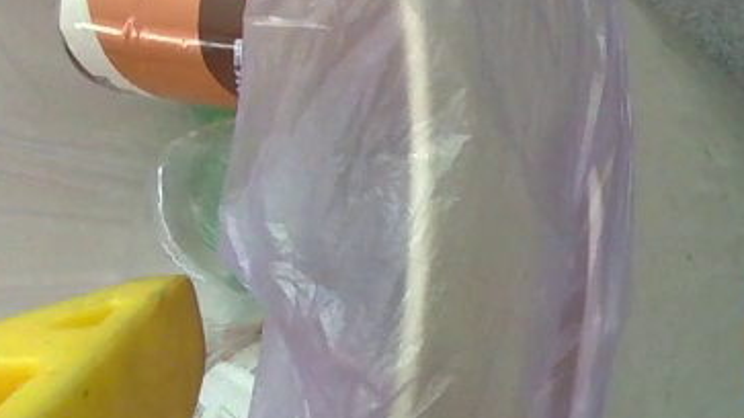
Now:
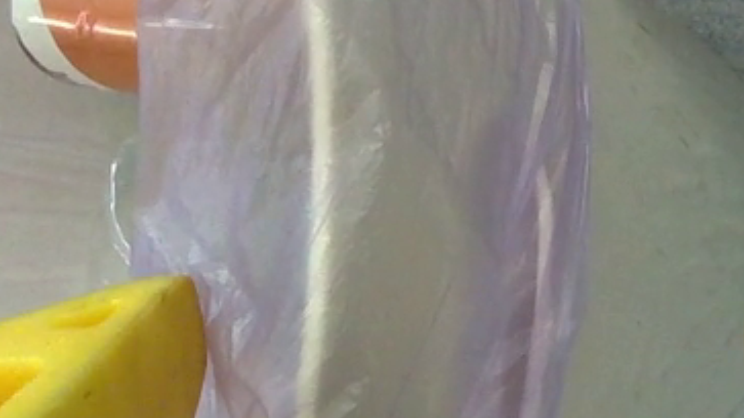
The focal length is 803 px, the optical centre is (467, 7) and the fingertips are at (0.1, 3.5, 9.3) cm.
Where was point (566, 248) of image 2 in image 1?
[612, 247]
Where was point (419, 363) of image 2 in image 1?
[499, 347]
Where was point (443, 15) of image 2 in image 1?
[514, 22]
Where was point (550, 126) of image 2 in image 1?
[601, 130]
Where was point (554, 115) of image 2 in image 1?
[604, 120]
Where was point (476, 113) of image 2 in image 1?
[544, 114]
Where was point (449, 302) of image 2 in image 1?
[525, 288]
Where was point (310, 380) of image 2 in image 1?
[415, 357]
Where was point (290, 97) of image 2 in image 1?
[378, 95]
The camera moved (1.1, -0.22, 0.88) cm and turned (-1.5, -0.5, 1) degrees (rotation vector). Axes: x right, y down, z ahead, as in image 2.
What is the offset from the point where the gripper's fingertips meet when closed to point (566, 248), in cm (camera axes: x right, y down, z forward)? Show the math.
In image 1: (612, 247)
Lens distortion: small
With the camera's turn undone = (612, 247) rotated by (1.5, 0.5, -1) degrees = (622, 222)
Shift in x = 622 - 566 = 56 px
Pixels from centre = 622 - 467 = 155 px
Depth = (focal length × move right - pixels from centre × move ahead) / shift = (803 × 1.1 - 155 × 0.88) / 56 = (883.3 - 136.4) / 56 = 746.9 / 56 = 13.3 cm
Right of the camera = (x - centre x) × depth / focal length = (566 - 467) × 13.3 / 803 = 1.6 cm
Down from the camera = (y - centre y) × depth / focal length = (248 - 7) × 13.3 / 803 = 4.0 cm
Offset = (right, down, depth) - fingertips = (1.6, 4.0, 13.3) - (0.1, 3.5, 9.3) = (1.5, 0.5, 4.0) cm
If I closed now, would that point be between the fingertips? no
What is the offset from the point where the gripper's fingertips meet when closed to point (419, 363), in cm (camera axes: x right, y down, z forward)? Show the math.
In image 1: (499, 347)
Lens distortion: small
With the camera's turn undone = (499, 347) rotated by (1.5, 0.5, -1) degrees = (511, 322)
Shift in x = 511 - 419 = 92 px
Pixels from centre = 511 - 467 = 44 px
Depth = (focal length × move right - pixels from centre × move ahead) / shift = (803 × 1.1 - 44 × 0.88) / 92 = (883.3 - 38.72) / 92 = 844.58 / 92 = 9.2 cm
Right of the camera = (x - centre x) × depth / focal length = (419 - 467) × 9.2 / 803 = -0.5 cm
Down from the camera = (y - centre y) × depth / focal length = (363 - 7) × 9.2 / 803 = 4.1 cm
Offset = (right, down, depth) - fingertips = (-0.5, 4.1, 9.2) - (0.1, 3.5, 9.3) = (-0.6, 0.6, -0.1) cm
If I closed now, would that point be between the fingertips? yes
